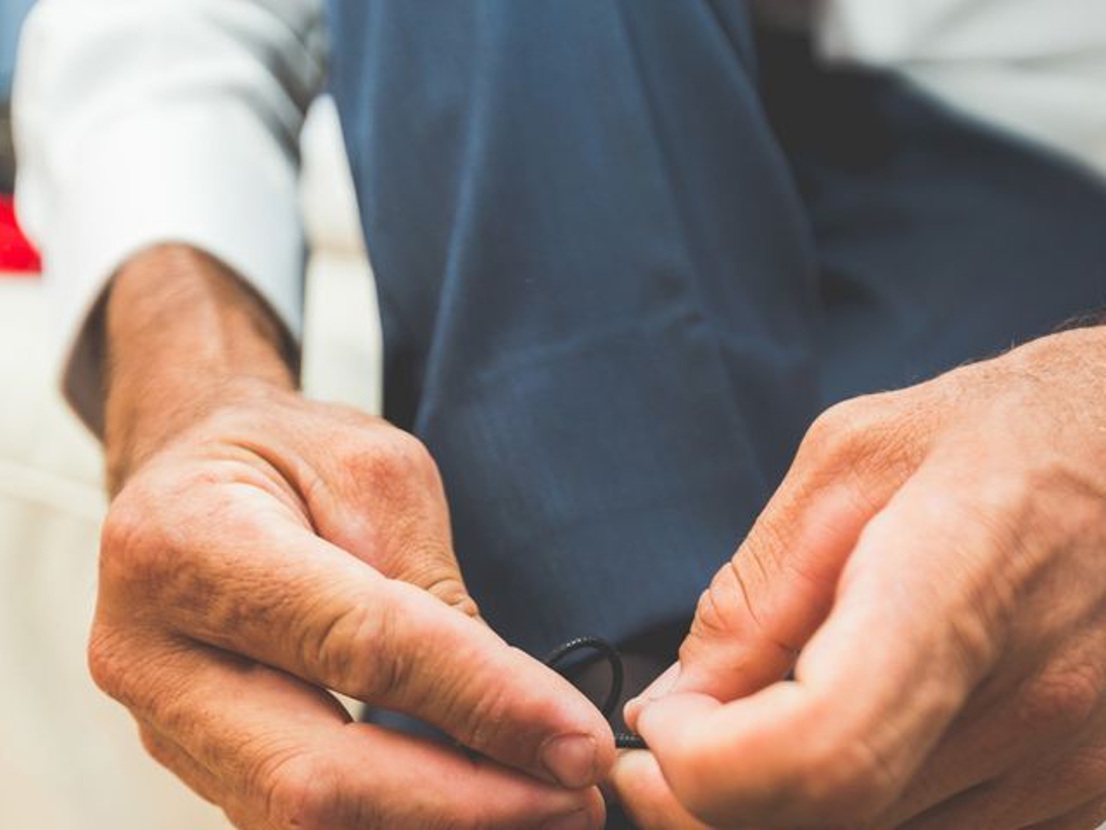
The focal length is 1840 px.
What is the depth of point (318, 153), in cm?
58.8
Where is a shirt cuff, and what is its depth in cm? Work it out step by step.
Pixel: (170, 204)
Opposite edges: (56, 305), (277, 142)
Size in pixels = √((277 - 56)² + (305 - 142)²) = 275 px
Physical size ≈ 8.5 cm
Depth = focal length × physical size / size in pixels = 1840 × 8.5 / 275 = 56.9 cm
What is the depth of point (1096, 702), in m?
0.370
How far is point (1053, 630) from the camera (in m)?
0.361
